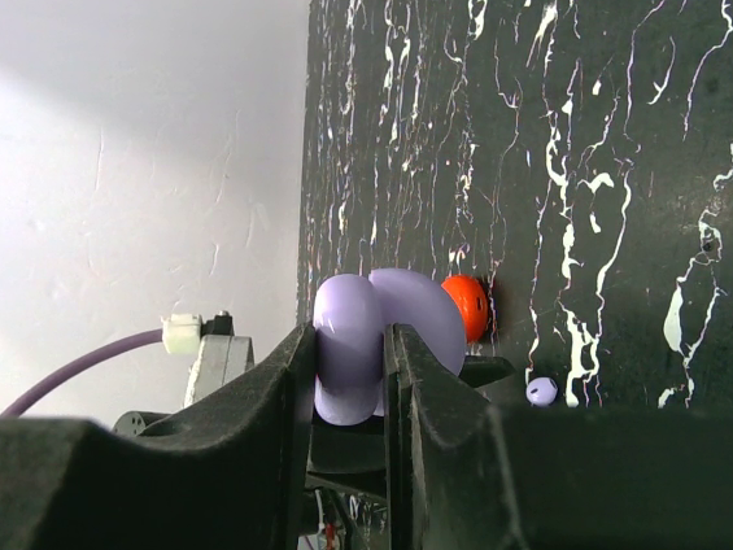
1. Distance of the point at (230, 361) from the lens?
[A] 0.24 metres
[B] 0.14 metres
A
2. Estimate how far from the lens the point at (478, 62) is.
[A] 0.21 metres
[B] 0.36 metres
[C] 0.61 metres
[D] 0.12 metres
B
3. The point at (446, 336) or the point at (284, 149), which one's closer?
[A] the point at (446, 336)
[B] the point at (284, 149)
A
4. depth from camera for the point at (72, 238)
[A] 0.82 metres
[B] 2.26 metres
[C] 0.50 metres
[D] 1.37 metres
A
